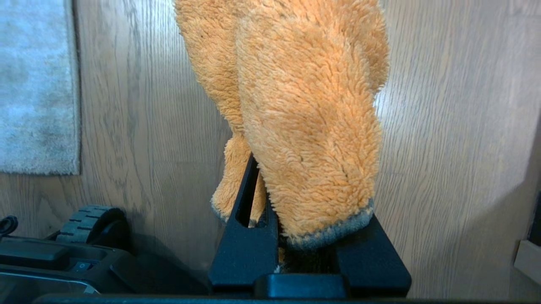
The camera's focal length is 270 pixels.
Q: What's the distance from my viewpoint to point <512, 134>?
A. 16.9 cm B. 29.5 cm C. 51.6 cm
A: C.
Q: What's the length of the vector from point <75, 66> to point <512, 134>?
A. 21.3 cm B. 169.0 cm C. 84.7 cm D. 42.4 cm
A: C.
Q: For this image, determine the depth of point <473, 134>.
A. 31.5 cm B. 51.7 cm
A: B.
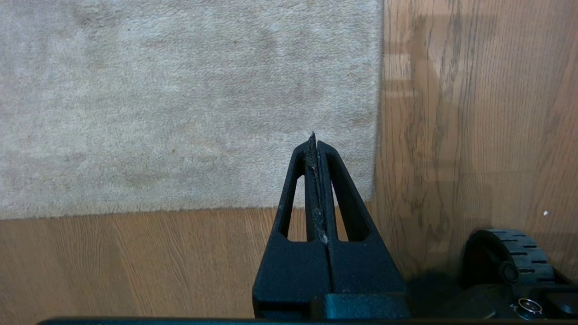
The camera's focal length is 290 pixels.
Q: What's the distance from my viewpoint to the rug at <180, 99>?
A. 29.1 cm B. 47.3 cm
A: B.
Q: What's the length of the vector from the rug at <180, 99> to point <209, 58>?
A. 29.4 cm B. 8.2 cm C. 15.5 cm D. 55.8 cm
A: B.
Q: For this image, determine the depth of point <104, 306>.
A. 132.4 cm B. 30.1 cm C. 63.1 cm
A: C.
